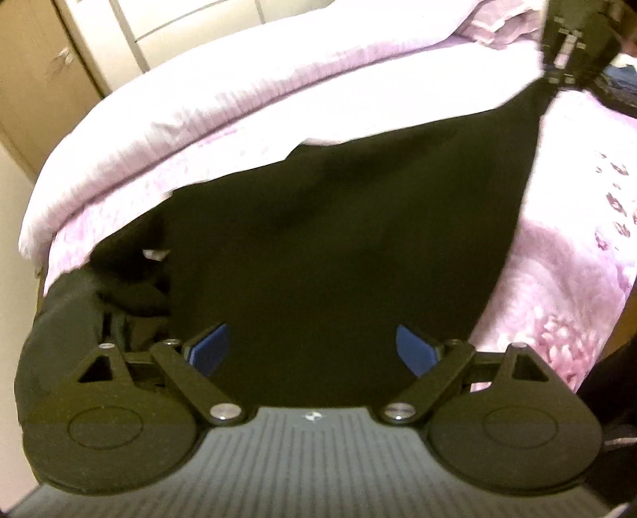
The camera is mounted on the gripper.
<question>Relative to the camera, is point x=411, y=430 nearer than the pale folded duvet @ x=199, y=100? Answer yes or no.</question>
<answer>yes</answer>
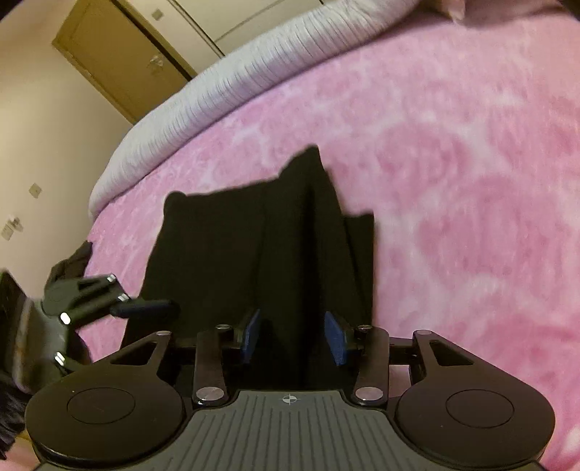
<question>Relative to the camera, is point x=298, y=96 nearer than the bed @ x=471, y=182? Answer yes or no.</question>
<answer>no</answer>
